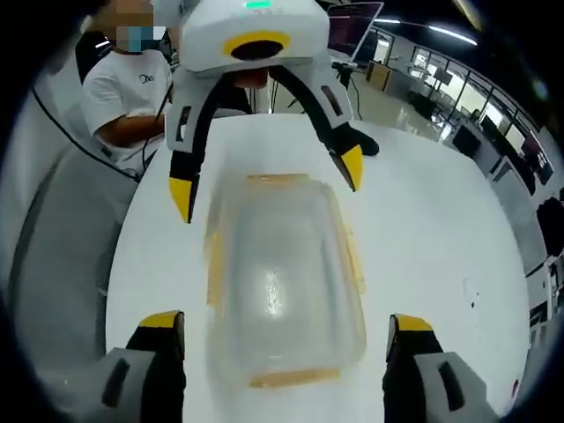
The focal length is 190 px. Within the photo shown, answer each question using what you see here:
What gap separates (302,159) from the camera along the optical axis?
31.2 cm

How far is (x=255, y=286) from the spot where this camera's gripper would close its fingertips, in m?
0.082

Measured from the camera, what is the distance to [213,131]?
0.359 m

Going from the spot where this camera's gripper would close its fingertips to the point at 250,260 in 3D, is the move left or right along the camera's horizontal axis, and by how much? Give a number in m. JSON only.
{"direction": "left", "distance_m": 0.049}

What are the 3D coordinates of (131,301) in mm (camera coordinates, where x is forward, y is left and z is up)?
(169, 200, -103)

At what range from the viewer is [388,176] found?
30.7 cm

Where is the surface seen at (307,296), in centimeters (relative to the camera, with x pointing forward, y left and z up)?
(19.4, -2.8, -8.1)

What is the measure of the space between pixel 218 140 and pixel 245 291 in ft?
0.986

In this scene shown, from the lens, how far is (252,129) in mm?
360

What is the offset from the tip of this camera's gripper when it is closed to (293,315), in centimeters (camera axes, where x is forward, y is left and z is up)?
(5.5, -0.1, -4.3)

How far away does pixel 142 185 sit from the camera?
0.272m

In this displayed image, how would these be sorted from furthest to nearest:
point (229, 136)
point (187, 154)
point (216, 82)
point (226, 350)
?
point (229, 136) → point (226, 350) → point (187, 154) → point (216, 82)

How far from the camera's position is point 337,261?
8.55 inches

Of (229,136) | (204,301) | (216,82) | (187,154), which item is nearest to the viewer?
(216,82)

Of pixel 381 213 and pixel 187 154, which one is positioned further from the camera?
pixel 381 213

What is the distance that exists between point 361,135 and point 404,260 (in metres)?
0.257

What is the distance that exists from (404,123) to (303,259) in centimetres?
302.9

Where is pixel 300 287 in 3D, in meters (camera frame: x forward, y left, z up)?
(0.199, -0.020, -0.071)

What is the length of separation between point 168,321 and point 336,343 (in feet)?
0.550

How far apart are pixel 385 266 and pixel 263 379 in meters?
0.201

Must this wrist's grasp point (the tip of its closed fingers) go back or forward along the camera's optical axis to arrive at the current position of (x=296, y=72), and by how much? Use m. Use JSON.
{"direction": "back", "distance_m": 0.030}

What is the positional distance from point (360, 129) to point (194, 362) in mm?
547

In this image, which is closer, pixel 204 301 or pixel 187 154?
pixel 187 154

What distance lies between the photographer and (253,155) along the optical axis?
31.2cm

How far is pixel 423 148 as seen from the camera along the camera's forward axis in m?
0.398

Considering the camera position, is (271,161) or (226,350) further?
(271,161)

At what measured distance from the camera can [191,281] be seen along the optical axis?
194 millimetres
